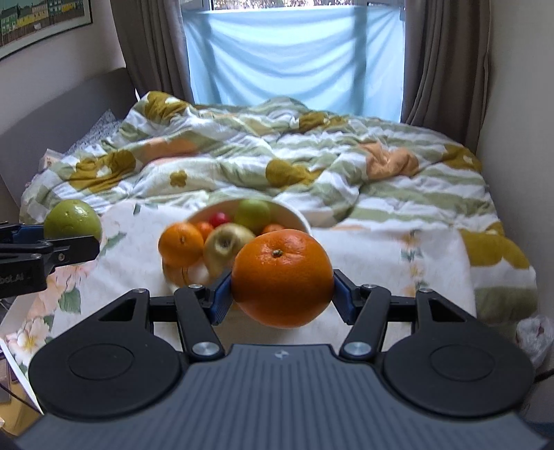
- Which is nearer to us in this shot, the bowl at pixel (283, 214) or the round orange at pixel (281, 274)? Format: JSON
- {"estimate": "round orange"}
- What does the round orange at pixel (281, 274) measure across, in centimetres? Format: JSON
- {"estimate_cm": 4.8}
